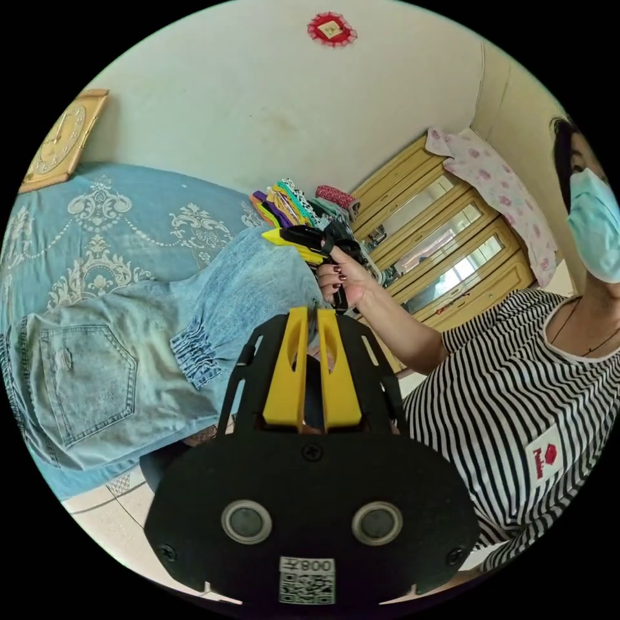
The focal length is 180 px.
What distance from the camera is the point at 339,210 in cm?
128.4

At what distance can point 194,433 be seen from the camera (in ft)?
0.84

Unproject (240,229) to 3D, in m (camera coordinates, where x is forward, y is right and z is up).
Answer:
(0.760, -0.344, 0.401)

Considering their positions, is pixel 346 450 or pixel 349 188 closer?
pixel 346 450

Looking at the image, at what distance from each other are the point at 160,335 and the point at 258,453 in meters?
0.39

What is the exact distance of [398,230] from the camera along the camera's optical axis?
1591 mm

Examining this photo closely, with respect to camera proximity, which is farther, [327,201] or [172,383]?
[327,201]

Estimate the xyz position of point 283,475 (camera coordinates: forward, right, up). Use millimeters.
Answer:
(41, -9, -47)

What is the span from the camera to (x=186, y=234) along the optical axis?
500 millimetres

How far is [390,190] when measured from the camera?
1448 millimetres

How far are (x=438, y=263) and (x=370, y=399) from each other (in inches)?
77.93

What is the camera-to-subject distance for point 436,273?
1.56 metres

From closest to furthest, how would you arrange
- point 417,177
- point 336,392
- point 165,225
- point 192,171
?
point 336,392
point 165,225
point 192,171
point 417,177

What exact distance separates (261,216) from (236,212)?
0.21 meters

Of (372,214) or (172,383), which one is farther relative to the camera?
(372,214)

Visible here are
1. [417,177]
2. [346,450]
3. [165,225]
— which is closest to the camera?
[346,450]

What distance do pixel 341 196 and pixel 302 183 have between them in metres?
0.33

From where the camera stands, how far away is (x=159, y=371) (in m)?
0.25

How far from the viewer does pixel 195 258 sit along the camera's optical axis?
48.4 cm

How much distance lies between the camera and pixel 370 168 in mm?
1417

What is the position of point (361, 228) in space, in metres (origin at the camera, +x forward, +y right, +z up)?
(1.676, 0.480, 0.873)

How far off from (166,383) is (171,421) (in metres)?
0.07

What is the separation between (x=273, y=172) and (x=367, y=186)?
1041 millimetres
